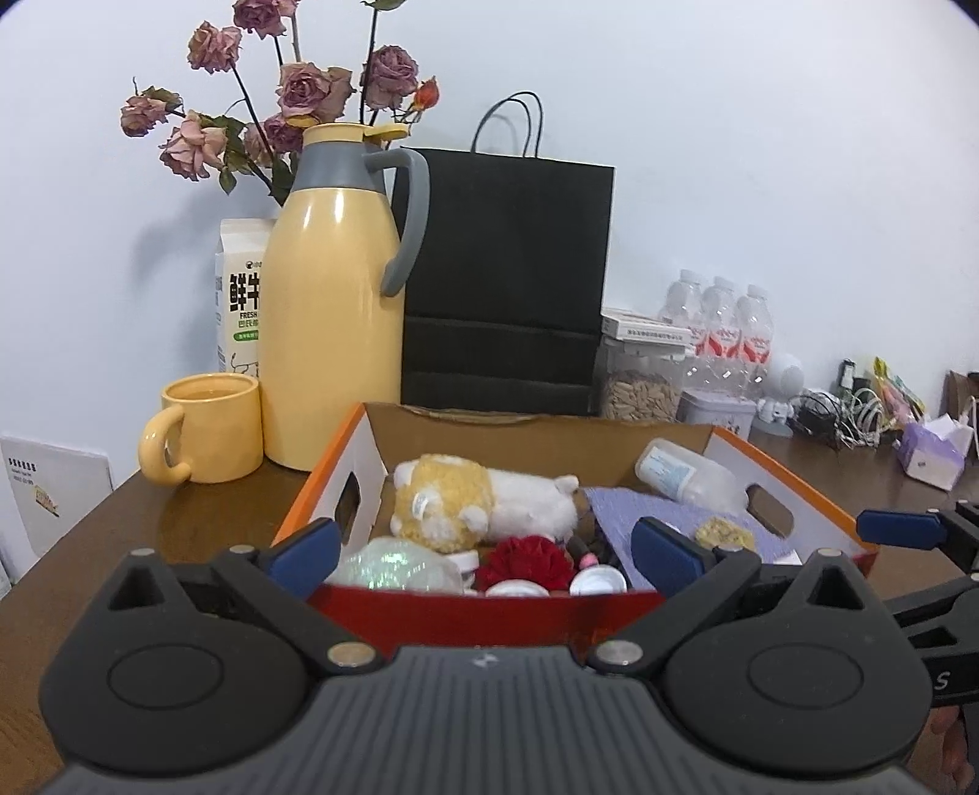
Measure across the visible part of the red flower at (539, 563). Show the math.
Physical size ≈ 5.4 cm
Edge pixels: (481, 563), (574, 564)
Size in the image = √((574 - 481)² + (564 - 563)²) = 93 px
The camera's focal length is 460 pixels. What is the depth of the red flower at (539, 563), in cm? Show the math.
Depth = focal length · physical size / size in the image = 460 · 5.4 / 93 = 26.7 cm
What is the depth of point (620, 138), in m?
0.557
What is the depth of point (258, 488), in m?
0.349
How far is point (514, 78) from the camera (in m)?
0.521
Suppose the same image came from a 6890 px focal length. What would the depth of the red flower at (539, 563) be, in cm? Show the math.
Depth = focal length · physical size / size in the image = 6890 · 5.4 / 93 = 400.1 cm
